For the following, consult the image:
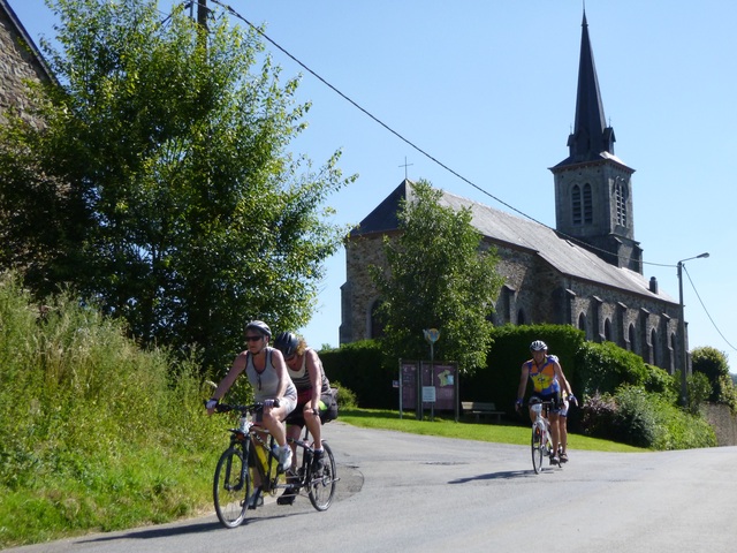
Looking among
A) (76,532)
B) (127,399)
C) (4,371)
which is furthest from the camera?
(127,399)

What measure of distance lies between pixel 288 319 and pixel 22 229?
4271mm

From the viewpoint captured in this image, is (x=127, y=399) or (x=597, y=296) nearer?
(x=127, y=399)

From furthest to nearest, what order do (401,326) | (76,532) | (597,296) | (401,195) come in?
(597,296) > (401,195) > (401,326) > (76,532)

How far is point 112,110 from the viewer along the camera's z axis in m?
14.0

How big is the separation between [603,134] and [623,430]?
5064 centimetres

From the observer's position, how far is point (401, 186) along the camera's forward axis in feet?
156

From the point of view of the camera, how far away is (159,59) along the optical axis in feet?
46.5

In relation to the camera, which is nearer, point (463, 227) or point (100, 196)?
point (100, 196)

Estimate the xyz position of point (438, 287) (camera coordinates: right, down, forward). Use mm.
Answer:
(2409, 378, 31938)

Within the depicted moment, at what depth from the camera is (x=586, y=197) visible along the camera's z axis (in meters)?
76.0

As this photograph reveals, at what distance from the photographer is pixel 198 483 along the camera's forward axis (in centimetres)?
918

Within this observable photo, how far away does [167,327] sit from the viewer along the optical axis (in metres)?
14.2

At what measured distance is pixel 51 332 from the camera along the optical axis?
34.5ft

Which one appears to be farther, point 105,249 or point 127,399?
point 105,249

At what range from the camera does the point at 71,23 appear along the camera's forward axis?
47.3 feet

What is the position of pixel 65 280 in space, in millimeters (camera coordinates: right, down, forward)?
(-4409, 59, 13422)

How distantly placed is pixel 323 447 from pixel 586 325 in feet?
160

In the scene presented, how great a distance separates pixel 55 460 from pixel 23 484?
0.75m

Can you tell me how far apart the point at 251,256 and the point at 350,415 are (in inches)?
566

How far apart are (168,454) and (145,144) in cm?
568

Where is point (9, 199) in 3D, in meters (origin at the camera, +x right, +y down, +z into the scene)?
(-5.42, -1.16, 13.96)

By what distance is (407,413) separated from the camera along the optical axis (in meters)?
31.0
